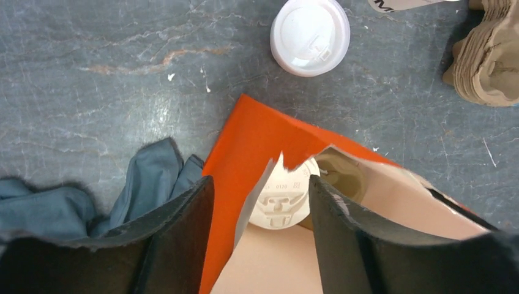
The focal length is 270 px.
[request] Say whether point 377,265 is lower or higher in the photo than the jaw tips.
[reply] lower
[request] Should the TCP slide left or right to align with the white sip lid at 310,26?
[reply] right
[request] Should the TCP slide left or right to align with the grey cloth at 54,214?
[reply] left
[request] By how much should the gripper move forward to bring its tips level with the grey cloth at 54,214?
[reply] 0.057 metres
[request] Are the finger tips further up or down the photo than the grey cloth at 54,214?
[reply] up
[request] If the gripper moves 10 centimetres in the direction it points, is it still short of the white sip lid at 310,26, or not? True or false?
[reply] true
